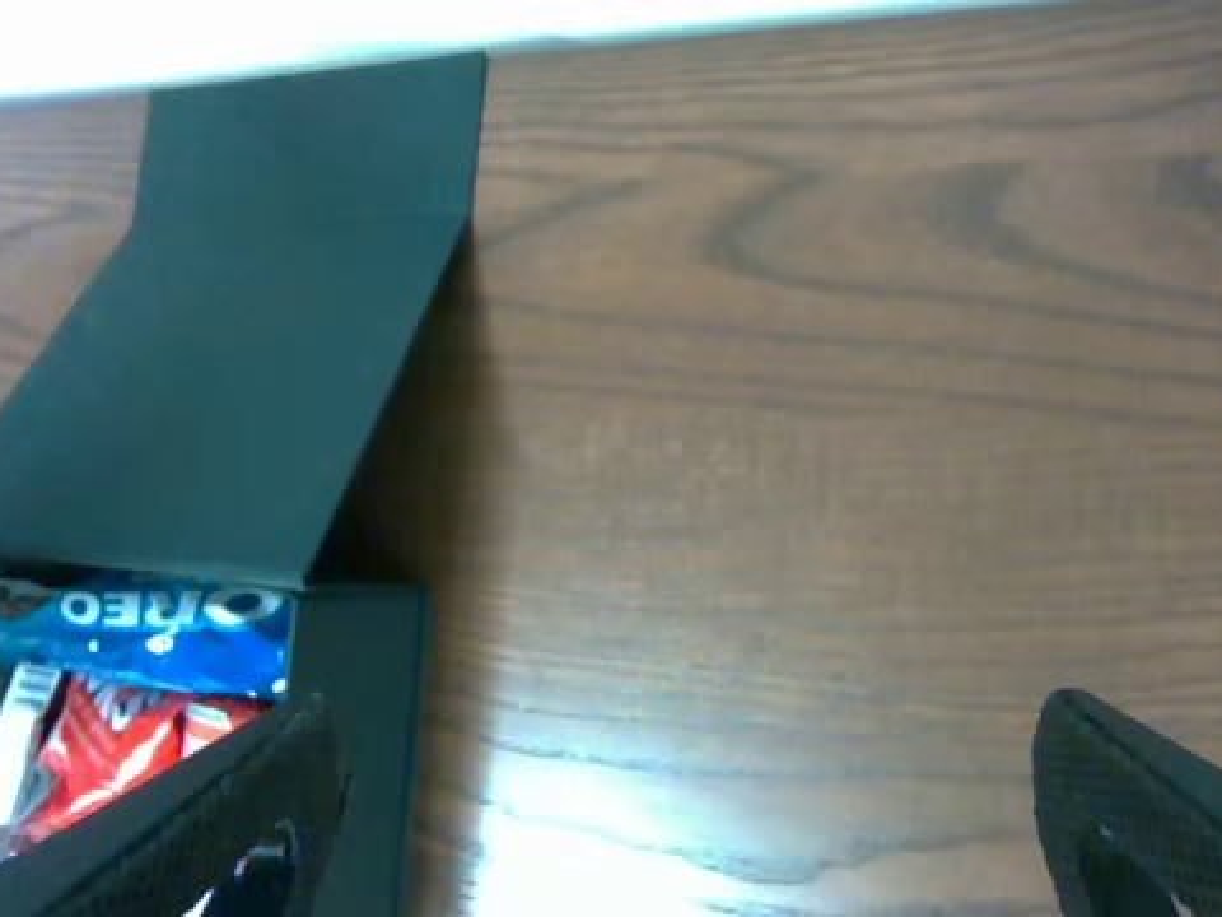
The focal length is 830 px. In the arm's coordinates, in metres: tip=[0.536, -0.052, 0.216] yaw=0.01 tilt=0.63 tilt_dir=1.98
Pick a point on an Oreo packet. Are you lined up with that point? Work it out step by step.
Oreo packet: at (136, 627)
Where the gripper would land if lowered straight down: (842, 633)
Gap right in the image ≈ -0.260 m
Gap up in the image ≈ 0.000 m
Image right, in the arm's axes = (cos(yaw), sin(yaw)) = (cos(0.01), sin(0.01)) = (1.000, 0.010)
Image up, in the arm's axes = (-sin(yaw), cos(yaw)) = (-0.010, 1.000)
Move = gap right · image right + gap up · image up = -0.260 · (1.000, 0.010) + 0.000 · (-0.010, 1.000) = (-0.260, -0.003) m
New position = tip + move = (0.536, -0.052) + (-0.260, -0.003) = (0.276, -0.055) m
Length of the move = √((-0.260)² + (-0.003)²) = 0.260 m
Lined up (within 0.02 m)? 0.260 ≥ 0.02, so no
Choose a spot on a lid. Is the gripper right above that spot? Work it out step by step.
Lid: at (159, 459)
Where the gripper would land if lowered straight down: (842, 633)
Gap right in the image ≈ -0.263 m
Gap up in the image ≈ 0.066 m
Image right, in the arm's axes = (cos(yaw), sin(yaw)) = (cos(0.01), sin(0.01)) = (1.000, 0.010)
Image up, in the arm's axes = (-sin(yaw), cos(yaw)) = (-0.010, 1.000)
Move = gap right · image right + gap up · image up = -0.263 · (1.000, 0.010) + 0.066 · (-0.010, 1.000) = (-0.264, 0.063) m
New position = tip + move = (0.536, -0.052) + (-0.264, 0.063) = (0.272, 0.011) m
Length of the move = √((-0.264)² + 0.063²) = 0.271 m
Lined up (within 0.02 m)? 0.271 ≥ 0.02, so no
